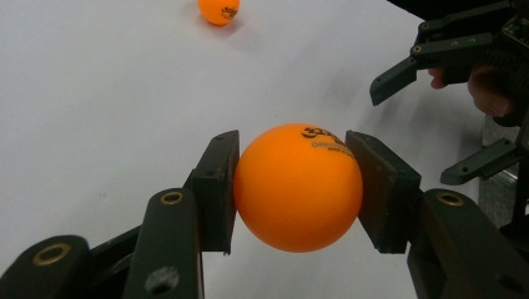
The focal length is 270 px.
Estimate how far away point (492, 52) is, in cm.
18.0
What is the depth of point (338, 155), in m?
0.084
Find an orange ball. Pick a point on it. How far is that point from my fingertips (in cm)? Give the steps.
Where the fingertips would meet: pixel (288, 154), depth ≈ 11.2 cm
Orange ball: pixel (298, 177), depth ≈ 7.8 cm
Forward = object depth - fingertip depth = 7.8 - 11.2 = -3.4 cm
Right of the fingertips ≈ 0.0 cm
Down from the fingertips ≈ 0.6 cm
Distance = sqrt(forward^2 + right^2 + down^2) = sqrt((-3.4)^2 + 0.0^2 + 0.6^2) = 3.5 cm
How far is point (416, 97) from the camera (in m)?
0.283
